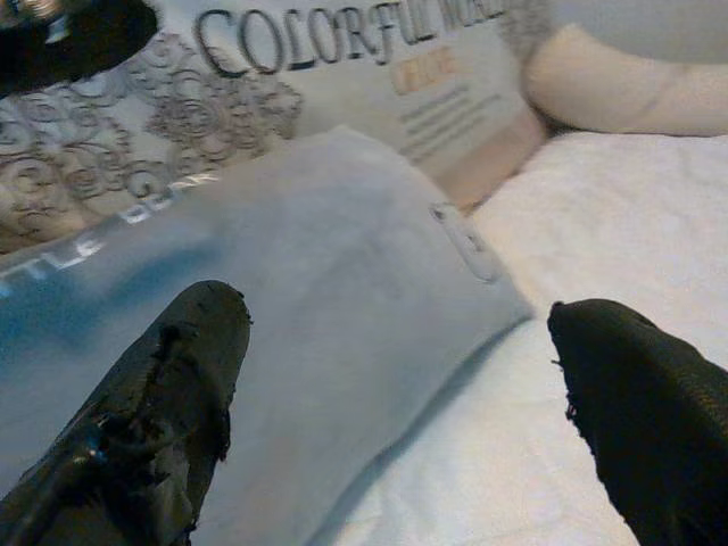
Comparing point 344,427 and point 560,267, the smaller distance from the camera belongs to point 344,427.
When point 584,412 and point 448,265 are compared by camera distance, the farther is point 448,265.
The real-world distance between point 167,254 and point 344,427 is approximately 14.2 cm.
